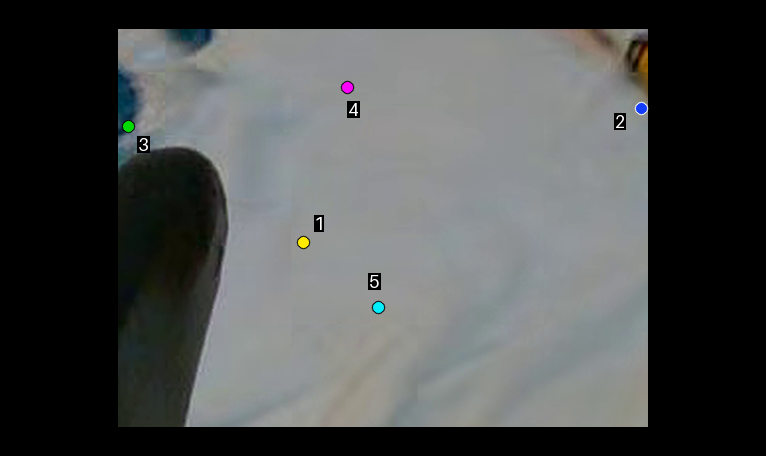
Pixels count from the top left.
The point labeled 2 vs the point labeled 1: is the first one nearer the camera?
No
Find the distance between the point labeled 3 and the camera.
About 368 millimeters
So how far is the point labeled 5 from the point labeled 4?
About 170 millimeters
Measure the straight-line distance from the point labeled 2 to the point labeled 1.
About 221 millimeters
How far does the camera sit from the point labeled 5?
About 310 millimeters
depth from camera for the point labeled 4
About 440 millimeters
